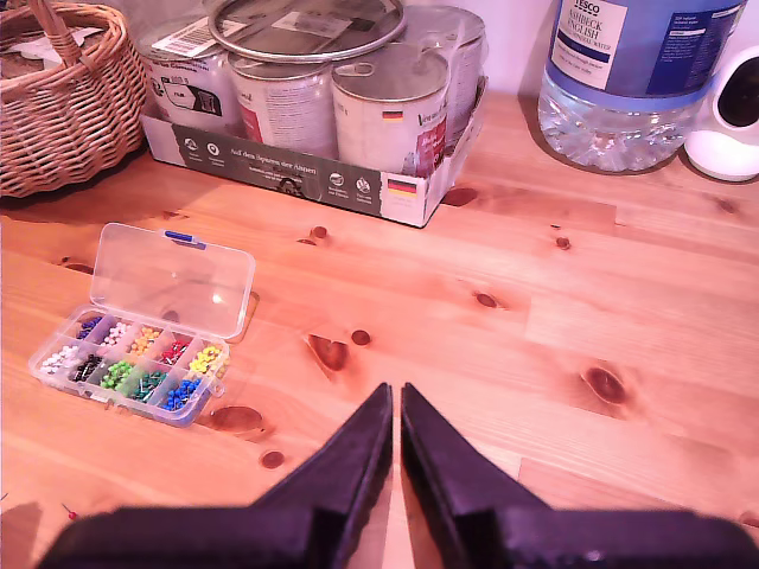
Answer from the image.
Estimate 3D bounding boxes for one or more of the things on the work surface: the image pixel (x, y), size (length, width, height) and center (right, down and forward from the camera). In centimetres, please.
clear plastic organizer box: [151, 343], [13.5, 13.3, 4.7], [-16.7, 2.2, 39.4] cm

